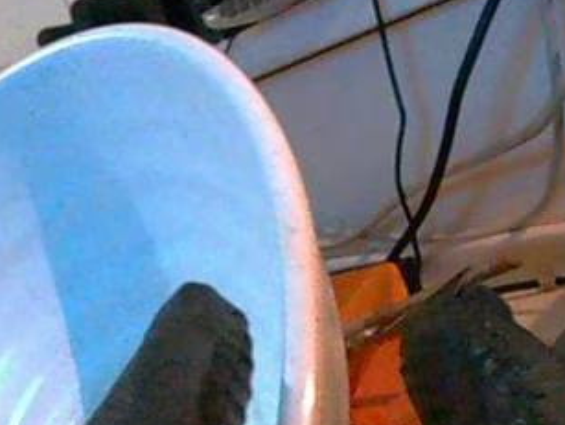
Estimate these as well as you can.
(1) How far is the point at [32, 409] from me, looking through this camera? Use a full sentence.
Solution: Measured from the camera, the point at [32, 409] is 18.7 cm away.
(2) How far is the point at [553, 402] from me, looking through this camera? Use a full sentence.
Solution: Measured from the camera, the point at [553, 402] is 6.9 cm away.
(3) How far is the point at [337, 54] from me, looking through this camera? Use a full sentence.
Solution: Measured from the camera, the point at [337, 54] is 51.9 cm away.
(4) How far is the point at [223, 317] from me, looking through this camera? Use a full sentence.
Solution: Measured from the camera, the point at [223, 317] is 9.3 cm away.
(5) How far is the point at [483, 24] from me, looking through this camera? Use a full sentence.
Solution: Measured from the camera, the point at [483, 24] is 38.9 cm away.
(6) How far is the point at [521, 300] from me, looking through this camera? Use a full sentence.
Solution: Measured from the camera, the point at [521, 300] is 46.7 cm away.
